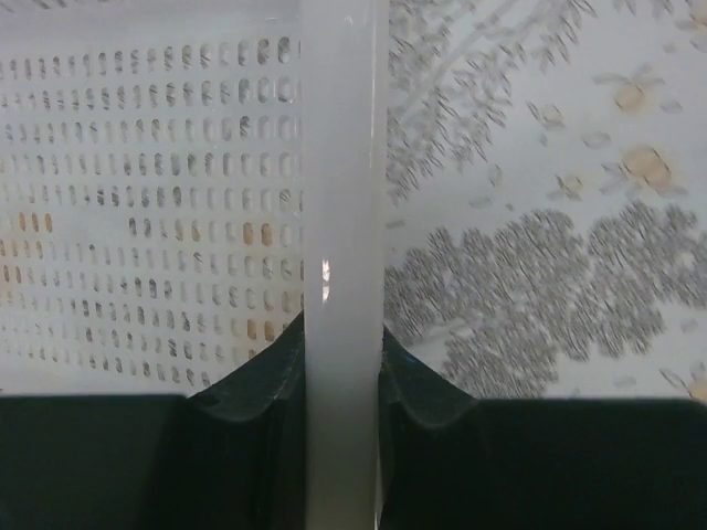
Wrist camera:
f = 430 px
Check: the surface at (111, 38) nearer than 100 millimetres to camera? Answer yes or no. No
Figure out the depth difference between the surface at (633, 130) and the closer surface at (270, 444)
Answer in millimeters. Leave out the unit. 90
How far into the scene is the surface at (450, 210), counting from the camera? Answer in millimeters. Leave out the unit. 184
Find the depth of the surface at (506, 362). Answer in millimeters. Leave out the unit. 190
I'd like the distance from the camera to the surface at (77, 328). Answer in millimeters. Leave out the unit. 257
How far is the surface at (444, 72) from me, looking through this camera? Answer in millimeters. Leave out the unit. 173
